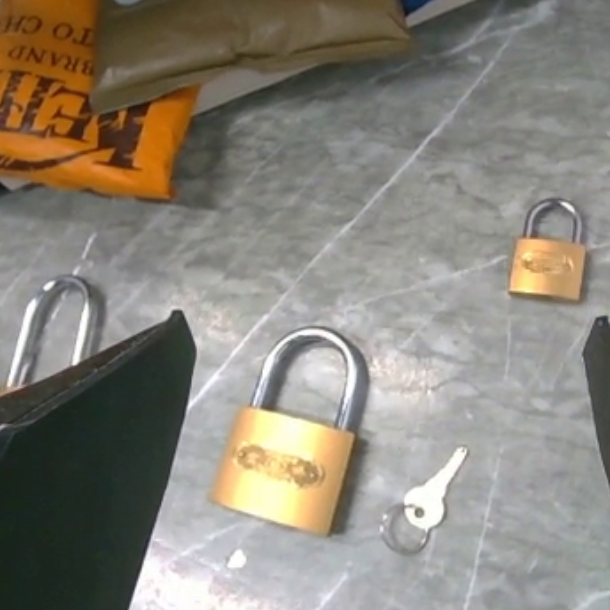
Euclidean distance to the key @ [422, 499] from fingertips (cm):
21.8
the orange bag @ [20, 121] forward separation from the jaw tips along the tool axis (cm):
23.4
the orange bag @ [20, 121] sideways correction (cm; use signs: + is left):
+22.4
